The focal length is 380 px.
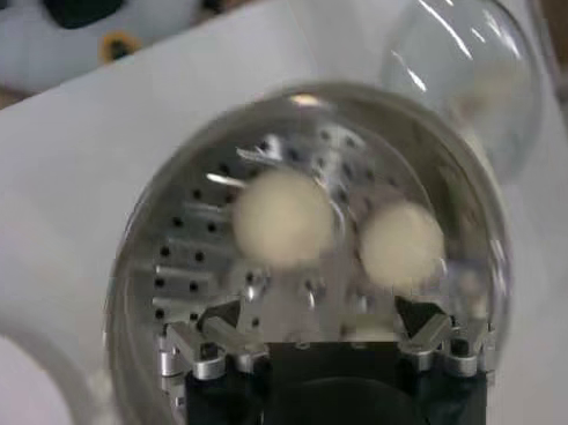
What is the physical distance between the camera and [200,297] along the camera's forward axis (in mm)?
290

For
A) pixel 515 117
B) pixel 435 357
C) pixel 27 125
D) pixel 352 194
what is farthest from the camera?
pixel 515 117

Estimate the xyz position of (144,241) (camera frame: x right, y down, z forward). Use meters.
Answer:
(-0.095, 0.020, 0.265)

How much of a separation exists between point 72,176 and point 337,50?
335mm

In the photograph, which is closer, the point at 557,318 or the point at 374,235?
the point at 374,235

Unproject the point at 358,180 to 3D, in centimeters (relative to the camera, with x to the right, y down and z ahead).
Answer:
(6.4, -2.7, 32.6)

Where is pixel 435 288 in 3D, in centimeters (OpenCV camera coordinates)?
(13.9, 6.9, 34.1)

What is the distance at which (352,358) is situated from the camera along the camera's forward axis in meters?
0.150

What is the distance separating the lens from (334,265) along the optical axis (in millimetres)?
323

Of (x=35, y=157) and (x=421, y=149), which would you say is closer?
(x=421, y=149)

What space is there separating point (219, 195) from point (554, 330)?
59.2 centimetres

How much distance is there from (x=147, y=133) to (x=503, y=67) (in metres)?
0.516

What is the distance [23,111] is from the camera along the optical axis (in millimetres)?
374

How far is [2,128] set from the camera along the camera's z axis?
1.210 feet

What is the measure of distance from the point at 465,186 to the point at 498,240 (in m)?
0.051

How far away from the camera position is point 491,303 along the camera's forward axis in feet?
1.013

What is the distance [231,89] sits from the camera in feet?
1.431

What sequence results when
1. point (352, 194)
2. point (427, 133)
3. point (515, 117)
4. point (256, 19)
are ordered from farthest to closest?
point (515, 117) → point (256, 19) → point (352, 194) → point (427, 133)

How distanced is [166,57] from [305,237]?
27.2cm

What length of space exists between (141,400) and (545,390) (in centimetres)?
53.5

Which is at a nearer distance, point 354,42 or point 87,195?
point 87,195

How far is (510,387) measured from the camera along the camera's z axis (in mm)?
534

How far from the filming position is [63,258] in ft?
1.279
